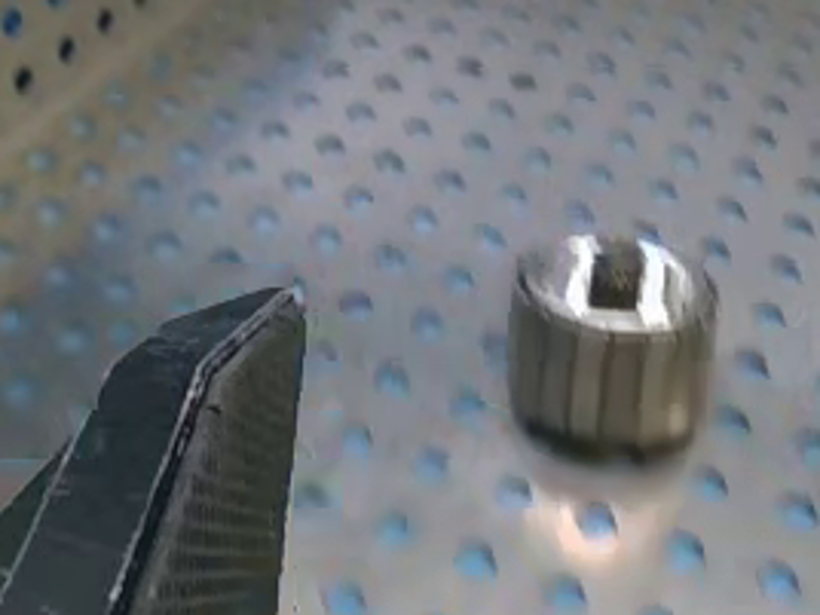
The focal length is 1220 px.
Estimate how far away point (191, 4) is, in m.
0.341
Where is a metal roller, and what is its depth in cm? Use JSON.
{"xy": [607, 313], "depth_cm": 20.3}
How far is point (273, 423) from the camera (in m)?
0.090
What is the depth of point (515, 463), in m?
0.214
